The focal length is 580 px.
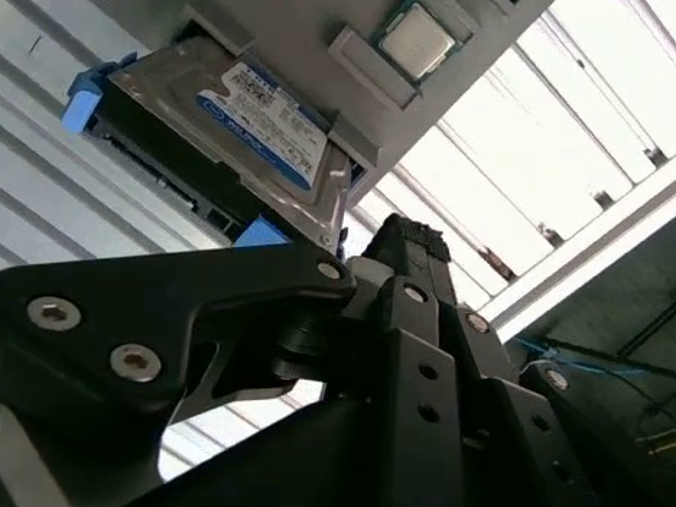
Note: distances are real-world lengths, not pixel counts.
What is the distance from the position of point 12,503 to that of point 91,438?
0.65 inches

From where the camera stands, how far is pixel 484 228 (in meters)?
0.38

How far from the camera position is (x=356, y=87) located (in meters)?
0.34

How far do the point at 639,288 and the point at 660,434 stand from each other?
18.70 inches

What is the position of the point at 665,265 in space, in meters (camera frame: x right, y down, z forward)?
(0.753, 0.026, 1.273)

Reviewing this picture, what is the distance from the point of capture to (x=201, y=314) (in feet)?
0.29

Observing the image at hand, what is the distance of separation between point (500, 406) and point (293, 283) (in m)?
0.04

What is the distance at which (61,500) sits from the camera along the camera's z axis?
0.07m

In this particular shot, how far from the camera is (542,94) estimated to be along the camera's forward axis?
1.113 ft

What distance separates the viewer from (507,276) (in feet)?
1.31

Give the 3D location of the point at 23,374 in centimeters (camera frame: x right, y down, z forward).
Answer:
(-3.8, 1.5, 7.0)

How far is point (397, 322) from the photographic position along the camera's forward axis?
0.11 meters

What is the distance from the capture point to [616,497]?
3.65 inches

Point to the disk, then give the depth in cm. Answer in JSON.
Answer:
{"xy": [266, 114], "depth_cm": 27.7}

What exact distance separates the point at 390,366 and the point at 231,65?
0.24 m

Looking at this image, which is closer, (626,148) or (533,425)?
(533,425)

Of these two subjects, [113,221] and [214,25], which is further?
[113,221]

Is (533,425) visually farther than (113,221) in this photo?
No
